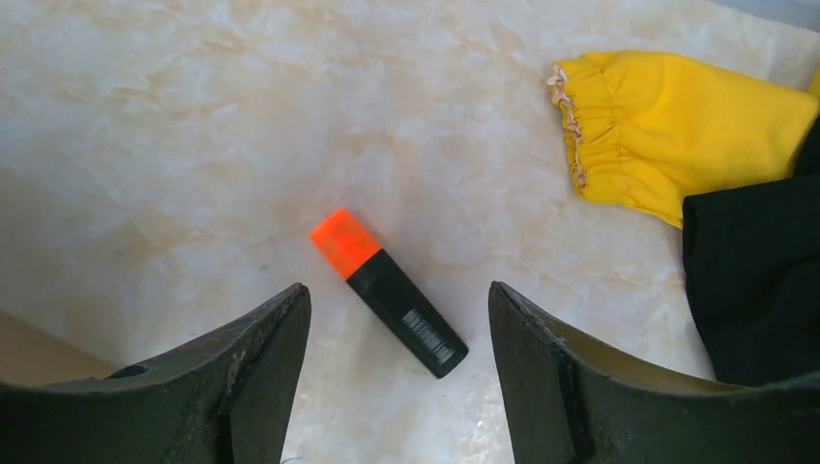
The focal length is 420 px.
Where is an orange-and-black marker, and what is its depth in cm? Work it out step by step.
Position in the image: (368, 270)
Opposite edges: (325, 220), (454, 367)
Span in pixels = √((454 - 325)² + (367 - 220)²) = 196 px
True span ≈ 10.5 cm
Distance from the camera = focal length · true span / span in pixels = 420 · 10.5 / 196 = 22.5 cm
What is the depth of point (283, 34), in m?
0.26
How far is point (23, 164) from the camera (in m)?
0.25
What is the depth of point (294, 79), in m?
0.26
